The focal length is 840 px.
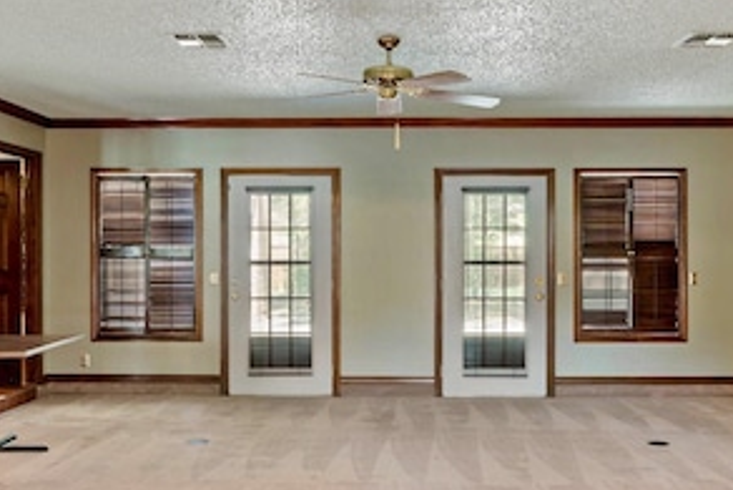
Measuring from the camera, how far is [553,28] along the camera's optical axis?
15.0 ft

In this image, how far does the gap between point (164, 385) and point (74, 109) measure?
2.59 m

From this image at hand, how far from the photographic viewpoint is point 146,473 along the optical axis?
505 centimetres

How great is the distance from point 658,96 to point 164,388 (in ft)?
16.4

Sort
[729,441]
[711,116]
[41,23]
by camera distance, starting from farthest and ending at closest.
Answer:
[711,116]
[729,441]
[41,23]

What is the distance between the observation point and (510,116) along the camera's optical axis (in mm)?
7479

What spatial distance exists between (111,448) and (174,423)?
86 centimetres

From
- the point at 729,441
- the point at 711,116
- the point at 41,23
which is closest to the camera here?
the point at 41,23

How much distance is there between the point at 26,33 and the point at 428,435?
3.69 m

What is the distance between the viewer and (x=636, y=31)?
4612 millimetres

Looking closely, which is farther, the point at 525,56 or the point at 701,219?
the point at 701,219

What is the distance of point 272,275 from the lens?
7.81 meters

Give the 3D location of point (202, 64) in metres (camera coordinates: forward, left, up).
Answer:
(5.51, 1.05, 1.16)

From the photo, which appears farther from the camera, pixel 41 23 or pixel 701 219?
pixel 701 219

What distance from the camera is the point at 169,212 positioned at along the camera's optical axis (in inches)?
312

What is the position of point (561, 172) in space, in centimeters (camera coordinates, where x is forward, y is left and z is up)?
(768, -178, 66)

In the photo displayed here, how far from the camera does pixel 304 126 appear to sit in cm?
778

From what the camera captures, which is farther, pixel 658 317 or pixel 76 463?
pixel 658 317

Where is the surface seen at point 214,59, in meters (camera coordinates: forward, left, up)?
(5.37, 0.95, 1.16)

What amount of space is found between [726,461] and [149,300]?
202 inches

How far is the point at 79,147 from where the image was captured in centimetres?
796

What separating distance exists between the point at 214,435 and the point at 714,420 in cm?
385

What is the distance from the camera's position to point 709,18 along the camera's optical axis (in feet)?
14.3
